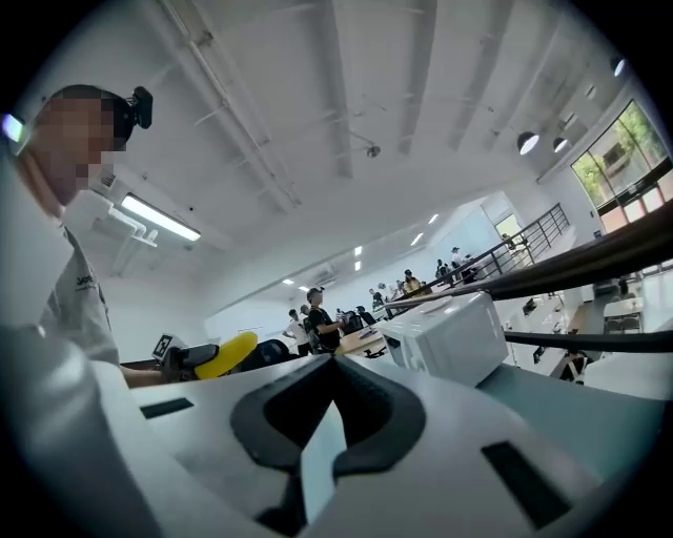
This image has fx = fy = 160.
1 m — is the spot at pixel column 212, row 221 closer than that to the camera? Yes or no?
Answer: no
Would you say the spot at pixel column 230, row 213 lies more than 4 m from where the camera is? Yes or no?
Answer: no
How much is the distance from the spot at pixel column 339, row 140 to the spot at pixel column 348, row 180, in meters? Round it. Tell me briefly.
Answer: About 0.8 m.
